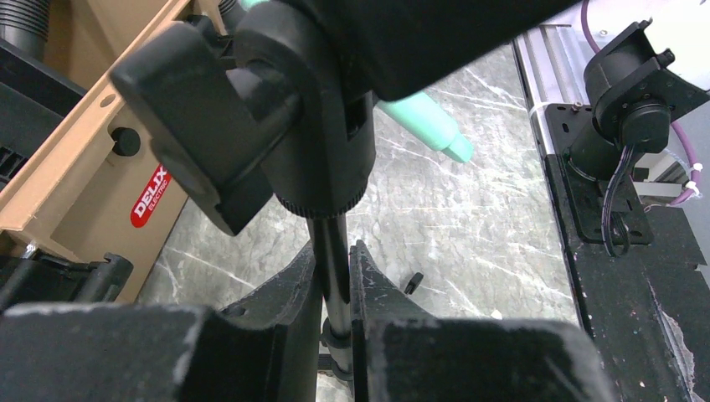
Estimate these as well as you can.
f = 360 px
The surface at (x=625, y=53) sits 314mm from the camera.
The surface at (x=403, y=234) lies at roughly 381mm from the camera.
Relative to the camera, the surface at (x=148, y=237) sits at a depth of 345mm.
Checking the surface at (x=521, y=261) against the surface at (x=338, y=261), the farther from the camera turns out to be the surface at (x=521, y=261).
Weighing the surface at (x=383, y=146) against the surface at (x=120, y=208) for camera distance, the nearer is the surface at (x=120, y=208).
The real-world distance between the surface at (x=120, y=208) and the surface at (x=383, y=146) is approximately 286mm.
